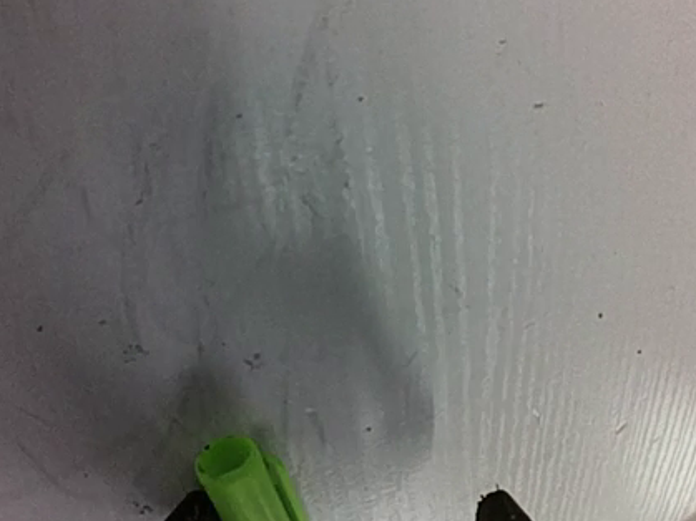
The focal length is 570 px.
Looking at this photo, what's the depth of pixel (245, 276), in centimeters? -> approx. 8.5 cm
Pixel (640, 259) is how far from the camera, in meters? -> approx. 0.117 m
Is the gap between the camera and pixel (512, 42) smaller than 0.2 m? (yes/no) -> yes
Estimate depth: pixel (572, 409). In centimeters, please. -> approx. 12.5 cm
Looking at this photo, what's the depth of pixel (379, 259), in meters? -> approx. 0.092 m
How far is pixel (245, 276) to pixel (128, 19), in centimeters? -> approx. 4.1 cm
